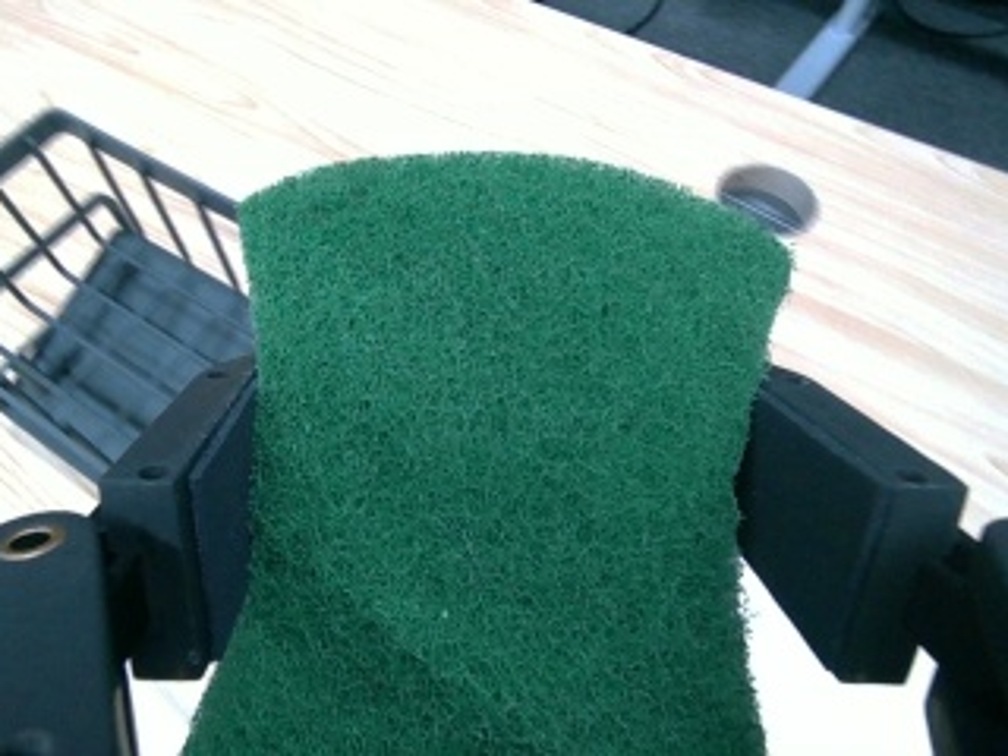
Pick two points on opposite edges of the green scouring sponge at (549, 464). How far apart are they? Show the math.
True span: about 5.9 cm
Edges: (255, 447), (733, 475)
Apparent span = sqrt((733 - 255)^2 + (475 - 447)^2) = 479 px
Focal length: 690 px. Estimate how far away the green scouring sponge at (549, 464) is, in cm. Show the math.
Distance = focal length * true span / apparent span = 690 * 5.9 / 479 = 8.5 cm
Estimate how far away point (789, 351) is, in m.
0.305
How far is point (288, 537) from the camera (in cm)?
8.3
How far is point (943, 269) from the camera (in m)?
0.326
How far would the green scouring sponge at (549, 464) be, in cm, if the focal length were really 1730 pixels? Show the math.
Distance = focal length * true span / apparent span = 1730 * 5.9 / 479 = 21.3 cm
